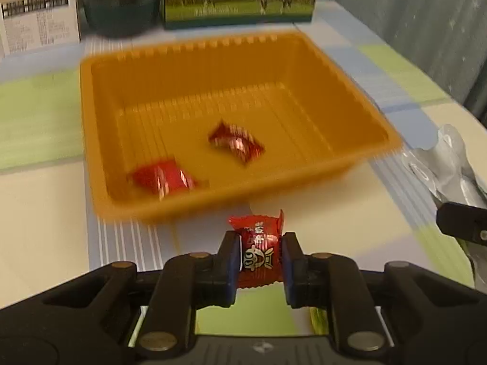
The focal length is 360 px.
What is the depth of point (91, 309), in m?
0.07
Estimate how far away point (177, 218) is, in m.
0.29
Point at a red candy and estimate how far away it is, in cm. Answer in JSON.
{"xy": [257, 249], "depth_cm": 14.2}
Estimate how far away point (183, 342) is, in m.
0.06
